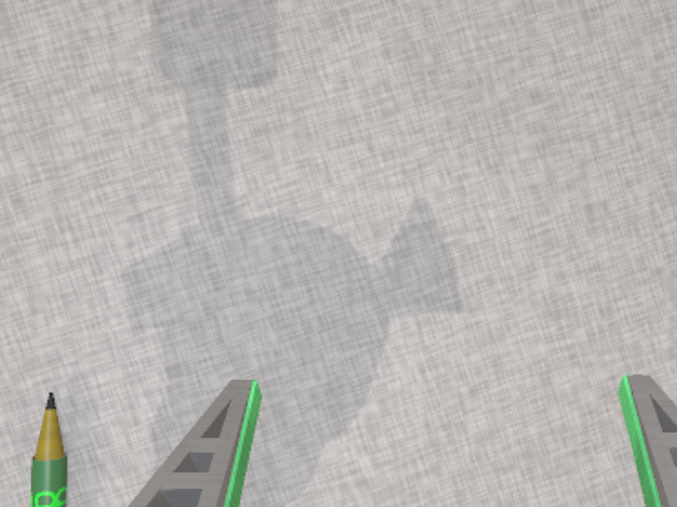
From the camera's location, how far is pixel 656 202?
0.310 meters

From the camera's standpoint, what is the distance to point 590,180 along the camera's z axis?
1.021ft

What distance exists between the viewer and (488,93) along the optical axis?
12.29 inches

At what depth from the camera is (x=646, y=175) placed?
310 millimetres

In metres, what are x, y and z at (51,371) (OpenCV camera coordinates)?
(-0.124, 0.052, 0.317)

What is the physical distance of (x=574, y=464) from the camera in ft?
1.022

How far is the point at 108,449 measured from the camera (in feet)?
1.040

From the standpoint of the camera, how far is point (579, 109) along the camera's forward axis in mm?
311

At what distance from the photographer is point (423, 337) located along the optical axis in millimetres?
313

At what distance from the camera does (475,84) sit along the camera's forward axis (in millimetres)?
312
